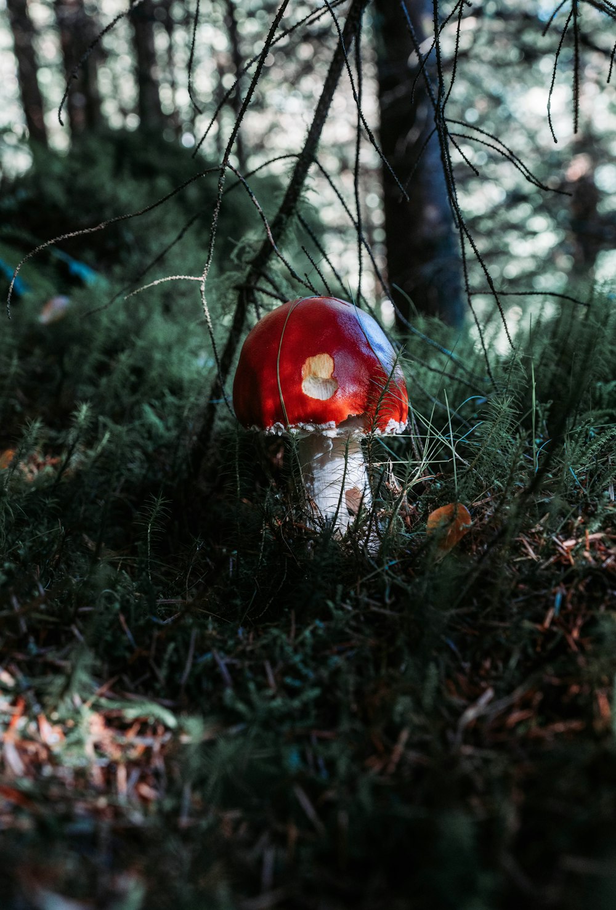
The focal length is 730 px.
More than 0.91 metres between the camera and the white mushroom stem located at (334, 479)? Answer: no
What's the camera depth reading for the fly agaric mushroom located at (322, 395)? Tell me briefly. Answer: Maybe 0.335 metres.
depth from camera for pixel (409, 691)
Answer in a sentence. Answer: I'd say 0.229 metres.
How far is the white mushroom stem located at (334, 479) to pixel (217, 669)? Answer in a sentence. Answer: My estimate is 0.145 metres.
How far is pixel (217, 669) from me, looking through this camera? Tell me briefly. Answer: Approximately 0.251 metres.
What depth would a depth sensor at the camera report for pixel (536, 611)? Tell me briefly. Answer: Looks like 0.259 metres.
